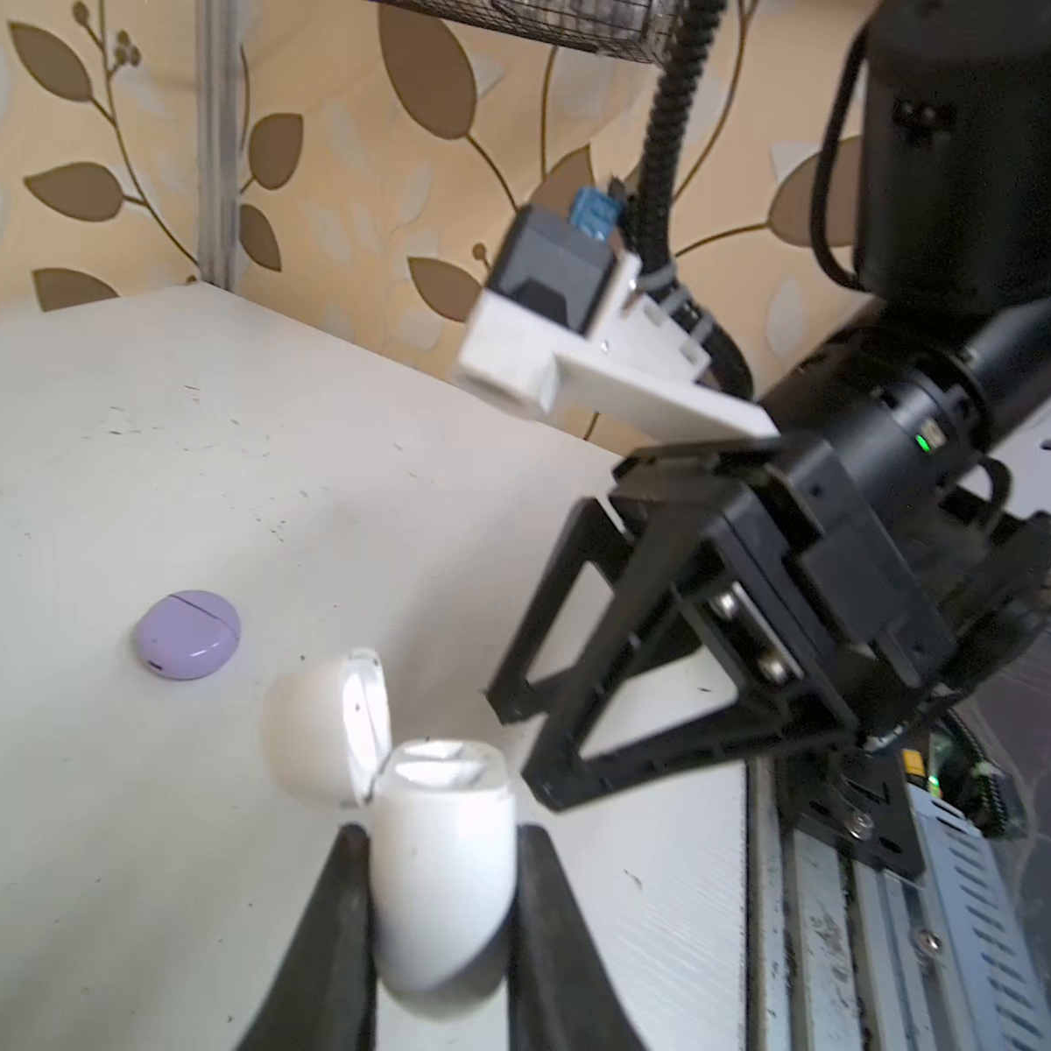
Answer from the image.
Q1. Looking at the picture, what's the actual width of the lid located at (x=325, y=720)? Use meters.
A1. Probably around 0.019 meters.

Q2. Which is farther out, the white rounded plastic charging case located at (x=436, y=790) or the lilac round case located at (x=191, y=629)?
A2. That's the lilac round case.

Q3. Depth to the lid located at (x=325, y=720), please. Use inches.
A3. The depth is 3.3 inches.

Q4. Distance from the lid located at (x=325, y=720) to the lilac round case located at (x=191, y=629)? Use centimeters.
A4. About 24.4 centimeters apart.

